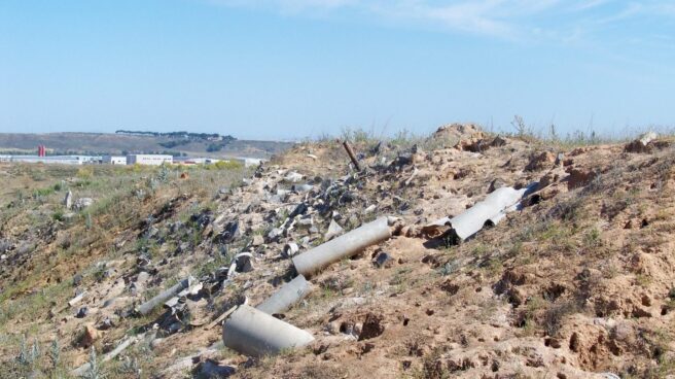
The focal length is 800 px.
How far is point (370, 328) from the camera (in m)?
6.332
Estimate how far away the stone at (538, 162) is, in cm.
1013.3
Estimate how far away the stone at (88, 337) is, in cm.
991.4
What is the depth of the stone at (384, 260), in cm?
853.9
